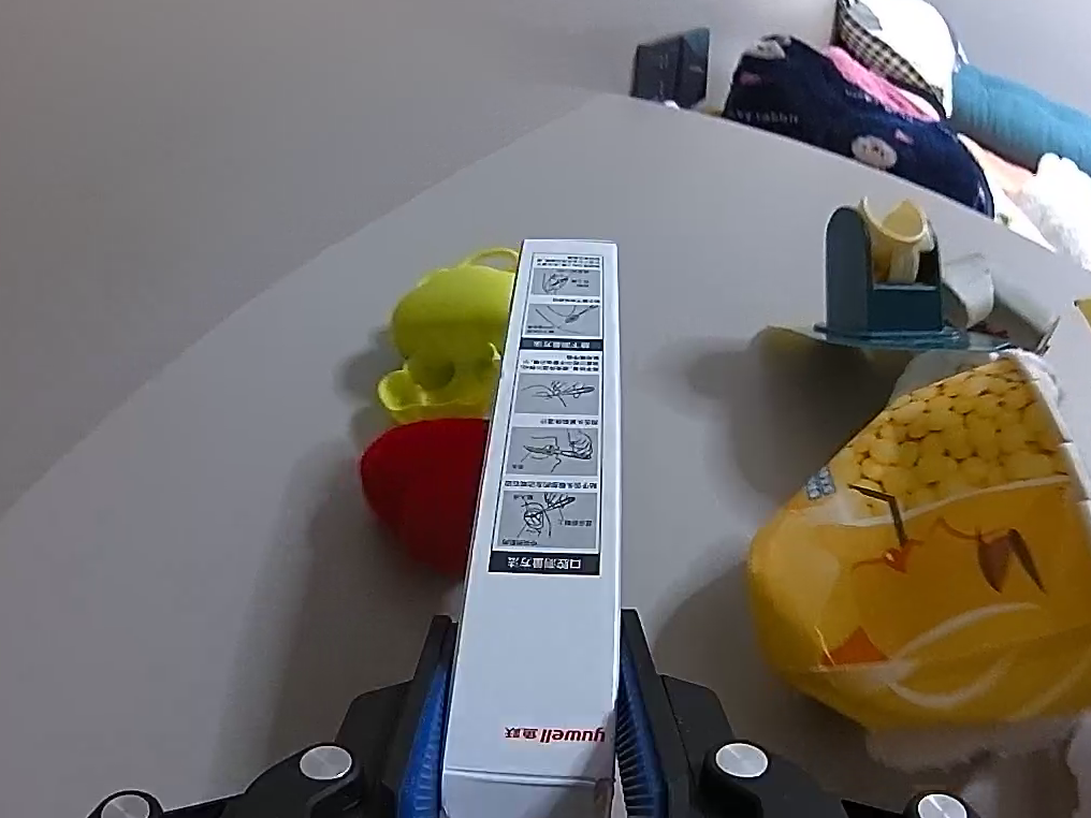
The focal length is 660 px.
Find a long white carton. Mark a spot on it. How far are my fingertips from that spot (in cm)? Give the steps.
Where the fingertips would meet: at (537, 662), depth ≈ 13.1 cm
Long white carton: at (551, 494), depth ≈ 11.9 cm
Forward = object depth - fingertip depth = 11.9 - 13.1 = -1.2 cm
Right of the fingertips ≈ 0.3 cm
Down from the fingertips ≈ -3.4 cm
Total distance = √(forward² + right² + down²) = √((-1.2)² + 0.3² + (-3.4)²) = 3.6 cm
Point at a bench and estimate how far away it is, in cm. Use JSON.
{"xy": [191, 472], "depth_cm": 19.8}
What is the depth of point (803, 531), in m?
0.15
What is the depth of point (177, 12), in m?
0.16
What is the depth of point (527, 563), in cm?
11.0
